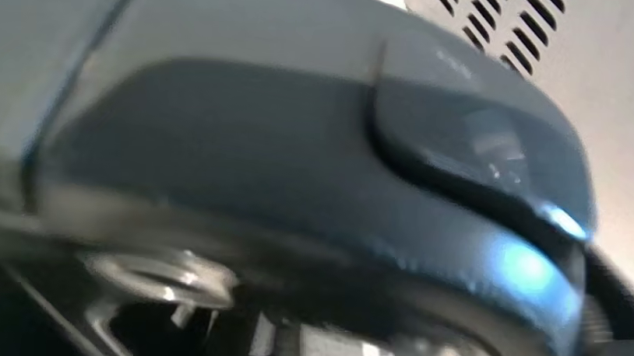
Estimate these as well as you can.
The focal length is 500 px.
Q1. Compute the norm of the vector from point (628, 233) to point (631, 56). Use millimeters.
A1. Just about 82 mm.

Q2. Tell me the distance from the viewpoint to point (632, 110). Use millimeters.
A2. I'd estimate 210 mm.

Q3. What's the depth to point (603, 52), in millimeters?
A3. 219 mm, roughly.

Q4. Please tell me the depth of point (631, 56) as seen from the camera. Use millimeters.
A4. It's about 206 mm away.

